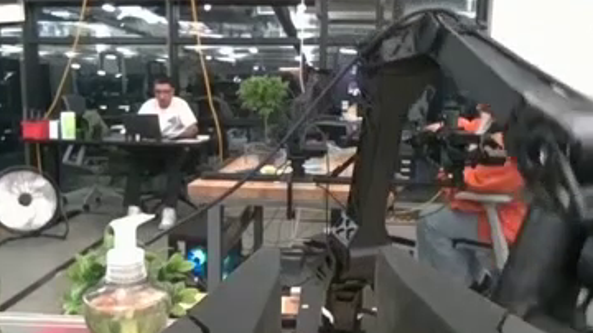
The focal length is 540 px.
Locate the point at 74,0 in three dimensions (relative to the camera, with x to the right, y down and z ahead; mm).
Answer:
(-1991, -1486, 4757)

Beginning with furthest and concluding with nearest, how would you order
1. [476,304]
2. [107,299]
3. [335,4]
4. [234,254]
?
[335,4] > [234,254] > [107,299] > [476,304]

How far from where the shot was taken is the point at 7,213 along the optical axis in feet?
11.479

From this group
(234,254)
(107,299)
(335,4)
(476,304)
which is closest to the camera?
(476,304)

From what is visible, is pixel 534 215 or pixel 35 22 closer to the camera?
pixel 534 215

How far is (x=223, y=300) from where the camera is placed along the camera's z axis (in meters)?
0.078

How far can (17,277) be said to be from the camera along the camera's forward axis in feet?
10.986

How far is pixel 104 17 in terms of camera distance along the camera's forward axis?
4759mm

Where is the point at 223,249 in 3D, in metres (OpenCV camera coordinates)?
(-0.352, 0.398, 2.536)

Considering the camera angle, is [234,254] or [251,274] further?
[234,254]

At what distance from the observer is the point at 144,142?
13.656 feet

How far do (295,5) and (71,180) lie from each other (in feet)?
8.091

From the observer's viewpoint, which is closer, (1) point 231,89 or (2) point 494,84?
(2) point 494,84

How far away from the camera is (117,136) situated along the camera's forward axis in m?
4.356

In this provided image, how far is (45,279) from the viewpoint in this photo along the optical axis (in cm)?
333.3

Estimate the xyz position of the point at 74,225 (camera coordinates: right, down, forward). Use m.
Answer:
(-1.893, 0.499, 4.482)

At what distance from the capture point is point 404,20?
567mm

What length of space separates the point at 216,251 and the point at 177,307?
1.789 m

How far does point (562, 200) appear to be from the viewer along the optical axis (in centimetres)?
38.8

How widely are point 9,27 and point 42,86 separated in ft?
1.984

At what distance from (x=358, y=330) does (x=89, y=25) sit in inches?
186.54

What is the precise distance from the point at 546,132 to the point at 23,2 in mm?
5316

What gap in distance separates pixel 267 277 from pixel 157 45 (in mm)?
4966
